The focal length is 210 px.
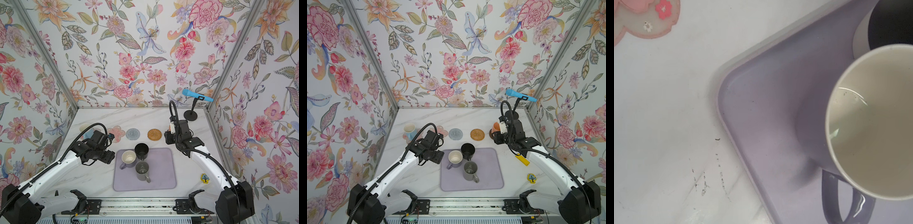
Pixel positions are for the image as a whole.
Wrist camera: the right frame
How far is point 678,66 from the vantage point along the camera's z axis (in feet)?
0.69

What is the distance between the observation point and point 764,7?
224 mm

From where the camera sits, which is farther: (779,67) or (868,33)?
(779,67)

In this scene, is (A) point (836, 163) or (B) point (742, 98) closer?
(A) point (836, 163)

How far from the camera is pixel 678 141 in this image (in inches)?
8.10

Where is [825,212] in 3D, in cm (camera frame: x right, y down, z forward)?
(5.1, 8.0, 18.0)

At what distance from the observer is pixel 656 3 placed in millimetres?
210

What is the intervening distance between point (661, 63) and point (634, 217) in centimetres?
15.2

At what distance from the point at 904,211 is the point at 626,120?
0.971ft

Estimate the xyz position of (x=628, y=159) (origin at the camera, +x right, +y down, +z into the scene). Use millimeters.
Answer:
(-140, 46, 199)

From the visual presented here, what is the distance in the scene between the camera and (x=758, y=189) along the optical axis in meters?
0.21

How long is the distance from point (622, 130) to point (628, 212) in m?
0.08

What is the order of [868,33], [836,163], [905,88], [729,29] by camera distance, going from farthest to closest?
[729,29]
[868,33]
[905,88]
[836,163]

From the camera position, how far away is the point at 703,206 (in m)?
0.20

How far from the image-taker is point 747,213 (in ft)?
0.69

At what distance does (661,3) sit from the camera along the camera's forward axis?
0.688 feet

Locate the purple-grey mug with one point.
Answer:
(898,122)

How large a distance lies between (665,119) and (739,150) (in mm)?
81
